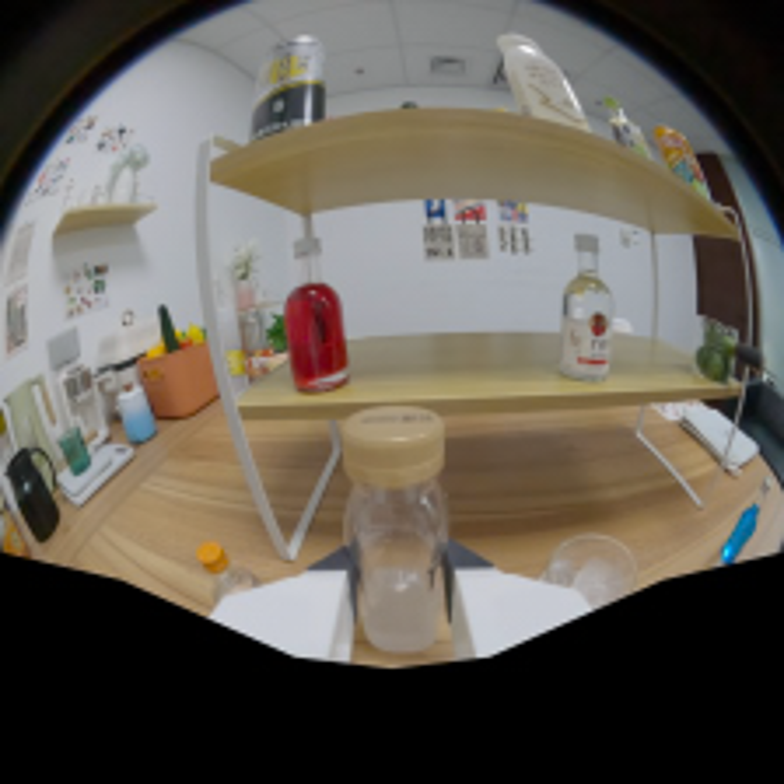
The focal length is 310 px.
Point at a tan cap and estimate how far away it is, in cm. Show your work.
Position in the image: (386, 446)
Opposite edges: (344, 448), (442, 448)
Span in pixels = 442 − 344 = 98 px
Physical span ≈ 2.9 cm
Distance from the camera = focal length × physical span ÷ span in pixels = 310 × 2.9 ÷ 98 = 9.2 cm
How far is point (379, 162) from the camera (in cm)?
17.4
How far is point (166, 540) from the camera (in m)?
0.24
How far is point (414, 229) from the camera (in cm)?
173.9
